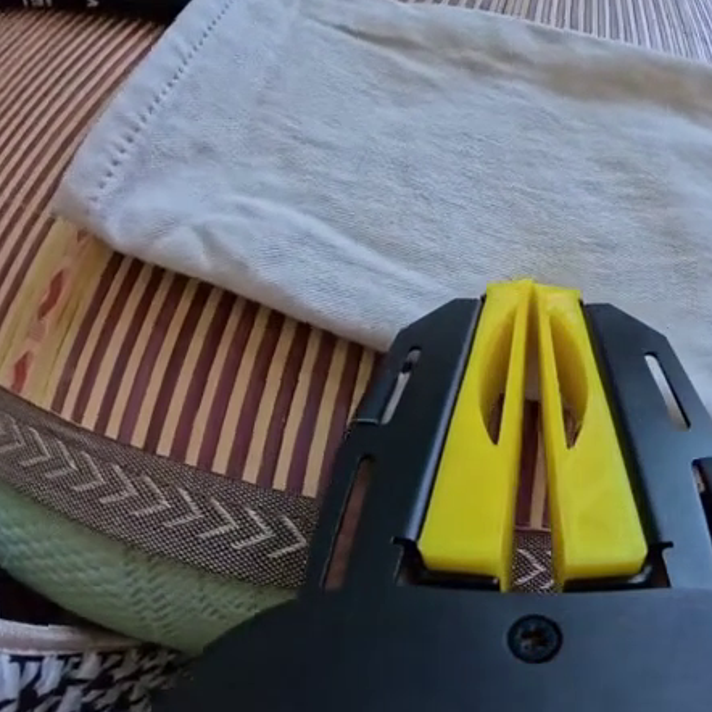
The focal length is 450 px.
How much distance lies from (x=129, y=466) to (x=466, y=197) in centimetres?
20.5

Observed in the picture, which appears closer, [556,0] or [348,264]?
[348,264]

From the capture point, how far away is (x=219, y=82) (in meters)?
0.21

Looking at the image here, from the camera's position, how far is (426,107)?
23.3 cm

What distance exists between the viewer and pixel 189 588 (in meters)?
0.19

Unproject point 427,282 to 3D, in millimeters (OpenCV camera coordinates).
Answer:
(32, -33, 205)

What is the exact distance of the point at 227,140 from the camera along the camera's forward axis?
21.3cm

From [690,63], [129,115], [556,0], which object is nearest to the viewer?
[129,115]

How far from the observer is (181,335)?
21.4 centimetres

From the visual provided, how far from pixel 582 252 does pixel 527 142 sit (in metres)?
0.07

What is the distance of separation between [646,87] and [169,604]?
40.8cm

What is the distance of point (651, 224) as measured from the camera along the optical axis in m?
0.21

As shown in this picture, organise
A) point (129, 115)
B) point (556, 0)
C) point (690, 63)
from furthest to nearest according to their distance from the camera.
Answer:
point (556, 0)
point (690, 63)
point (129, 115)

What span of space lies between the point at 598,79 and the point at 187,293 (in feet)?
0.92

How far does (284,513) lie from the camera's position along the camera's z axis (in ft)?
0.64

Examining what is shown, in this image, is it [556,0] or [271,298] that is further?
[556,0]

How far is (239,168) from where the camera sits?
0.696 feet

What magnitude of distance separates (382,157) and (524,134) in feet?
0.28

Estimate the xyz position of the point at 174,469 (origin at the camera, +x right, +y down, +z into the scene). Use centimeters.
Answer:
(-8.2, 5.0, 19.9)

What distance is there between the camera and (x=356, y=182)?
0.22m

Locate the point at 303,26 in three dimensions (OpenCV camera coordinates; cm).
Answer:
(-4.6, -19.1, 23.4)

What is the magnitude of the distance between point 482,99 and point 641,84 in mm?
121
